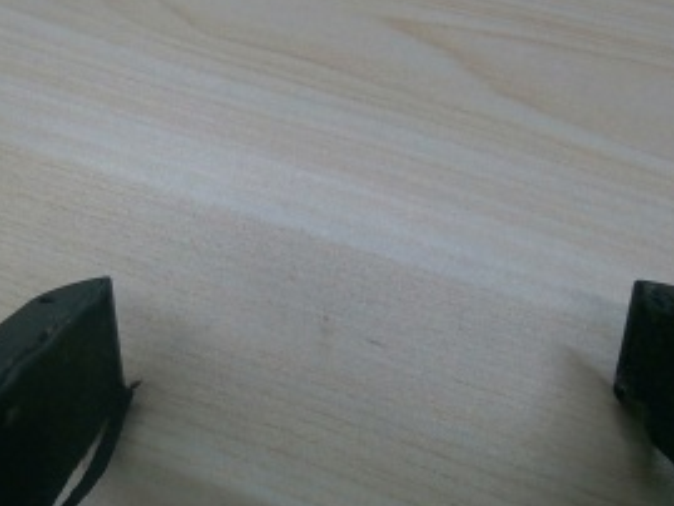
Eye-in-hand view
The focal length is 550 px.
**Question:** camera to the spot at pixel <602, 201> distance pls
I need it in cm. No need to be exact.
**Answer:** Around 12cm.

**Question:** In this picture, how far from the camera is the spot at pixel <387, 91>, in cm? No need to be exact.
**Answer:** Approximately 14cm.

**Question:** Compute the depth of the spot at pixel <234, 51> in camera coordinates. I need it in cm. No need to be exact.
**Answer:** Depth: 14cm.

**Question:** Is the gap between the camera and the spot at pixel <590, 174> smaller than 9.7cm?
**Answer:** No

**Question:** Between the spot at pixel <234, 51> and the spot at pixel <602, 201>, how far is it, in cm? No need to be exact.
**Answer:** Roughly 10cm in a straight line.

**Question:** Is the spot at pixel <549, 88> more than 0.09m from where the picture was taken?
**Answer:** Yes

